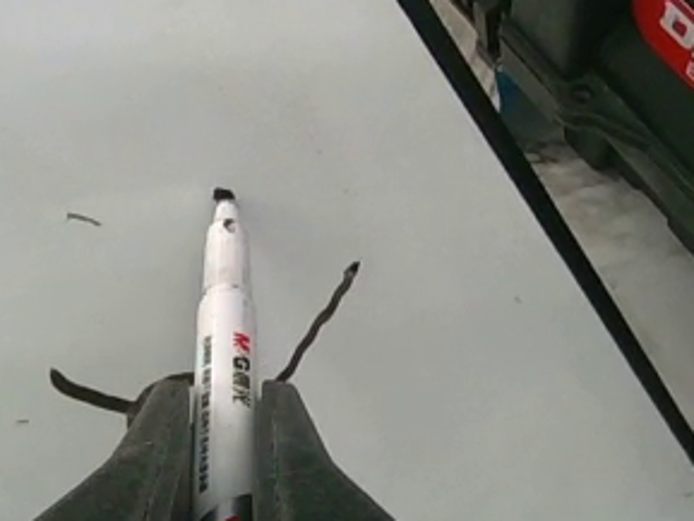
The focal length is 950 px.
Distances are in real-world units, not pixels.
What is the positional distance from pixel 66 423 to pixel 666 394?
0.576 ft

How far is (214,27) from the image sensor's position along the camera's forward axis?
0.562 ft

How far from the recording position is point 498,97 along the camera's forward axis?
35.3cm

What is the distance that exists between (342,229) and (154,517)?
0.374 feet

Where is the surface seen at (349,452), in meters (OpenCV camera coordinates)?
(0.000, 0.045, 0.223)

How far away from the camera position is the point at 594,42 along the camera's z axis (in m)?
0.273

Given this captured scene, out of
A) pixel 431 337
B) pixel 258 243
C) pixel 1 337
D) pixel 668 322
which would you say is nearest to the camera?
pixel 1 337

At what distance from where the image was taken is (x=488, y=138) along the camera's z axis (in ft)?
0.694

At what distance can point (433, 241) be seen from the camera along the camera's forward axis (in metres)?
0.214

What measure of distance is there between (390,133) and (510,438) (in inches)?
3.78

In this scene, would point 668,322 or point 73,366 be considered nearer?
point 73,366

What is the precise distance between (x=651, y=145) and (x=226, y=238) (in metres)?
0.151

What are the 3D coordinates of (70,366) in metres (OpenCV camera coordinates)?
(-0.054, 0.021, 0.180)

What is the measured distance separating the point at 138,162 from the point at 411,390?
0.091m

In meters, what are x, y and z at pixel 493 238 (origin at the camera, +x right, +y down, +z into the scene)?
(0.034, -0.005, 0.222)

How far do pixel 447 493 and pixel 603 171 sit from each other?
7.44 inches

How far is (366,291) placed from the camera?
210mm

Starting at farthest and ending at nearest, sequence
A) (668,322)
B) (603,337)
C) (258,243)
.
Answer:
(668,322) → (603,337) → (258,243)

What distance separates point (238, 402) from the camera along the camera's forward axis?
0.136m

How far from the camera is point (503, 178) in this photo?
0.715 ft

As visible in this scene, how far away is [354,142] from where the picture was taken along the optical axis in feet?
0.638

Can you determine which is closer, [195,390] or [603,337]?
[195,390]

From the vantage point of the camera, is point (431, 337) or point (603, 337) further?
point (603, 337)
